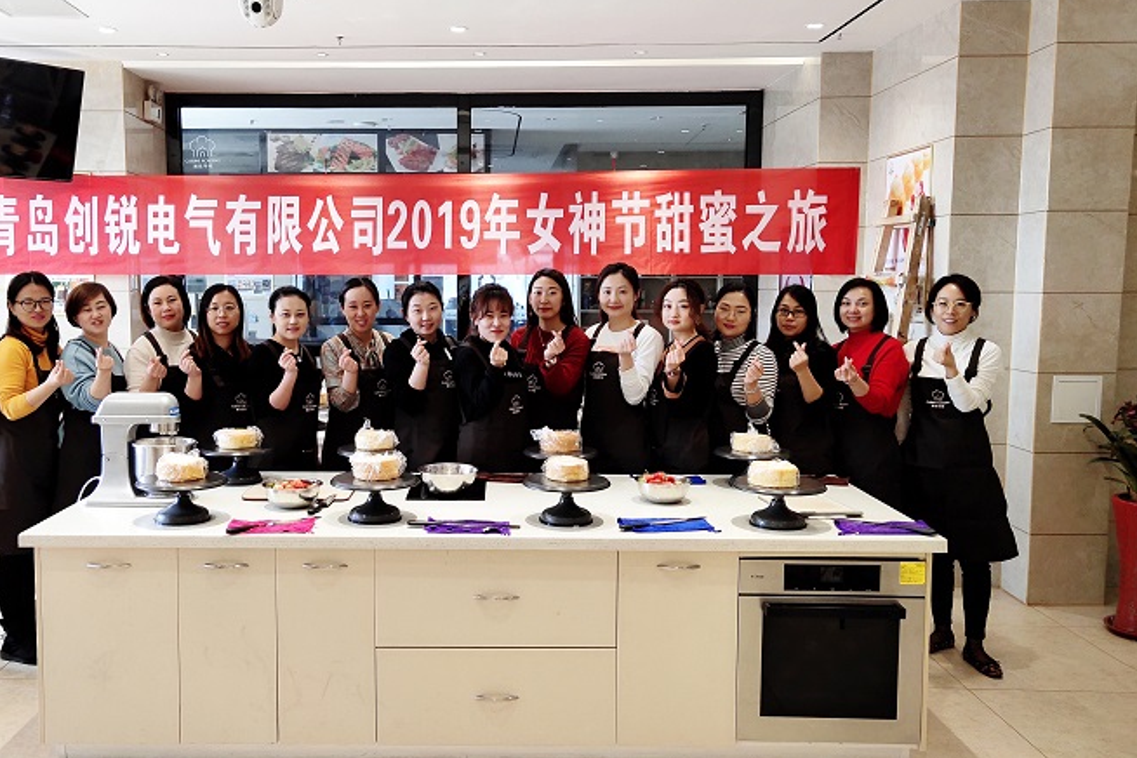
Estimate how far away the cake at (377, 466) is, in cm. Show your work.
Edges: (351, 466), (406, 466)
Actual size ≈ 18.9 cm
Size in the image = 406 - 351 = 55 px
Focal length ≈ 1160 px
Distance = focal length · actual size / size in the image = 1160 · 18.9 / 55 = 398.6 cm
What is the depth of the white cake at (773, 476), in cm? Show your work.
Edges: (746, 474), (799, 474)
Actual size ≈ 17.9 cm
Size in the image = 799 - 746 = 53 px
Distance = focal length · actual size / size in the image = 1160 · 17.9 / 53 = 391.8 cm
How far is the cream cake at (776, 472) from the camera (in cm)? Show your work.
Edges: (746, 474), (799, 474)
Actual size ≈ 17.9 cm
Size in the image = 799 - 746 = 53 px
Distance = focal length · actual size / size in the image = 1160 · 17.9 / 53 = 391.8 cm
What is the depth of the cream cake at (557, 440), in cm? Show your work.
Edges: (536, 440), (581, 437)
Actual size ≈ 18.1 cm
Size in the image = √((581 - 536)² + (440 - 437)²) = 45 px
Distance = focal length · actual size / size in the image = 1160 · 18.1 / 45 = 466.6 cm
